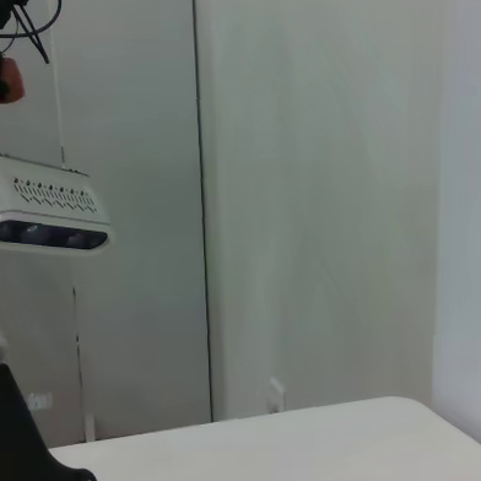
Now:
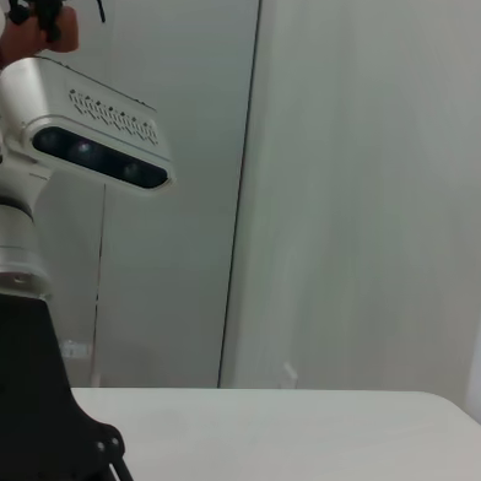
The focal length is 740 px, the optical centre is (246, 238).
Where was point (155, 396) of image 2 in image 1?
[126, 438]
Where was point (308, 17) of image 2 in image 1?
[244, 38]
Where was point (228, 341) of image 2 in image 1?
[215, 364]
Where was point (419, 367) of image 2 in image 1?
[394, 366]
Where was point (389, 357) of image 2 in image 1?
[366, 360]
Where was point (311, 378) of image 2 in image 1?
[297, 390]
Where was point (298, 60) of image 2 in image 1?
[241, 80]
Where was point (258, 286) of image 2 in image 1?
[235, 305]
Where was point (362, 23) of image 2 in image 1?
[294, 38]
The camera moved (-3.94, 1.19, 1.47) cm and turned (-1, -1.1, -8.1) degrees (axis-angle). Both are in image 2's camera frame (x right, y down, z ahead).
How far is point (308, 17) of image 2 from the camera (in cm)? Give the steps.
Match in image 1: (244, 38)
Lens distortion: small
With the camera's turn undone = (244, 38) rotated by (1, 1.1, 8.1) degrees = (287, 27)
Disparity in x = 287 - 308 = -21 px
Pixels from centre = 287 - 246 = 41 px
Depth = (focal length · move right - pixels from centre · move ahead) / disparity = (740 · (-3.94) - 41 · 1.47) / (-21) = (-2915.6 - 60.27) / (-21) = -2975.87 / (-21) = 141.7 cm
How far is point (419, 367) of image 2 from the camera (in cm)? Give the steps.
Match in image 1: (394, 366)
Lens distortion: small
With the camera's turn undone = (394, 366) rotated by (1, 1.1, 8.1) degrees = (390, 374)
Disparity in x = 390 - 419 = -29 px
Pixels from centre = 390 - 246 = 144 px
Depth = (focal length · move right - pixels from centre · move ahead) / disparity = (740 · (-3.94) - 144 · 1.47) / (-29) = (-2915.6 - 211.68) / (-29) = -3127.28 / (-29) = 107.8 cm
